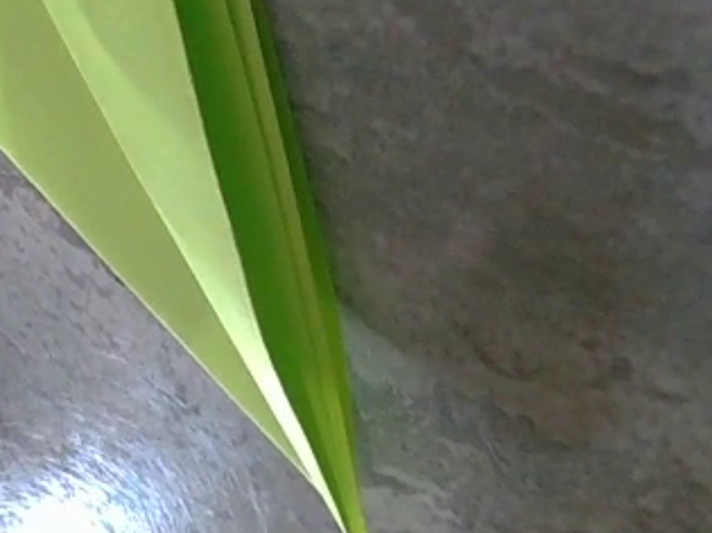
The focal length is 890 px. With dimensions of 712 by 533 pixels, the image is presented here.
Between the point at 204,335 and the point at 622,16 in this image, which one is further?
the point at 204,335

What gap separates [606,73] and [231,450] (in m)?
0.073

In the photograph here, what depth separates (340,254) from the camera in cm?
9.4

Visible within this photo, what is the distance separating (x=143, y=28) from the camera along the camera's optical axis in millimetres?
92

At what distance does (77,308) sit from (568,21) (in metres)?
0.088

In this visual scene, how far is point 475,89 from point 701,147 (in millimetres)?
19

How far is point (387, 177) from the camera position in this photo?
3.43 inches

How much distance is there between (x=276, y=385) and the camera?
9.3cm

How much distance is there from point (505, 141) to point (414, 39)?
0.012m

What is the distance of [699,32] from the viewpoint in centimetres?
6.6

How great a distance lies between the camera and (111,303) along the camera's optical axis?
0.411 ft

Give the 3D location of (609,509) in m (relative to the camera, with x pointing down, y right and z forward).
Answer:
(0.023, 0.024, 0.086)

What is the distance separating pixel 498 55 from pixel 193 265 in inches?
1.63

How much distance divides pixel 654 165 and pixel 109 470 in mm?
107

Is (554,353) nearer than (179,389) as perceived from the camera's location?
Yes

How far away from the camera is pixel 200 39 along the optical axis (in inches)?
3.46

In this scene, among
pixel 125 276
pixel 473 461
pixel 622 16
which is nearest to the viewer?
pixel 622 16

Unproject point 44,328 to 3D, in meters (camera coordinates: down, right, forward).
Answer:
(0.010, -0.052, 0.141)

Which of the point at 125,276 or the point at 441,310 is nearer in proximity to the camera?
the point at 441,310

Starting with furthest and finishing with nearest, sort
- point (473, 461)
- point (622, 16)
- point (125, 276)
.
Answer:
point (125, 276)
point (473, 461)
point (622, 16)

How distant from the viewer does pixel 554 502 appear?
89mm

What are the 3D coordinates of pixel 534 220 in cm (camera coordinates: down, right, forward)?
(-0.4, 1.5, 7.9)

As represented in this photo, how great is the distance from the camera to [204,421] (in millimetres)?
122
